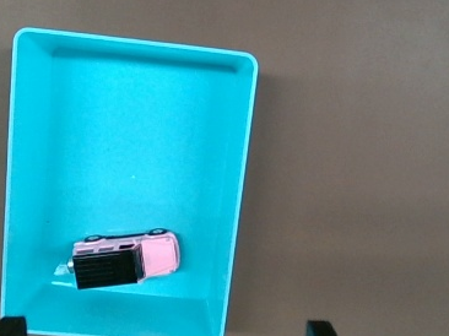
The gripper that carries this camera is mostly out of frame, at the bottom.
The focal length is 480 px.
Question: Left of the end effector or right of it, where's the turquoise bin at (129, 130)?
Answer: left

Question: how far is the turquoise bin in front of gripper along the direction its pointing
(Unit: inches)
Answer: 16.5 in

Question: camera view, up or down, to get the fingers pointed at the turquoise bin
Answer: up

